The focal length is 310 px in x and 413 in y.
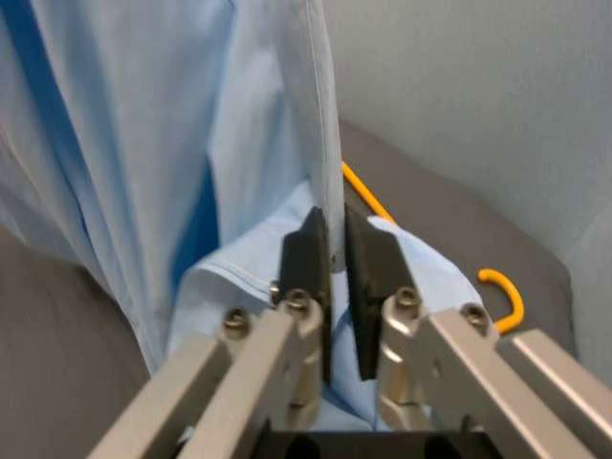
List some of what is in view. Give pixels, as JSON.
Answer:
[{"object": "shirt", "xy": [330, 192]}]

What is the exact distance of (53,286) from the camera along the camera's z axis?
0.929 ft
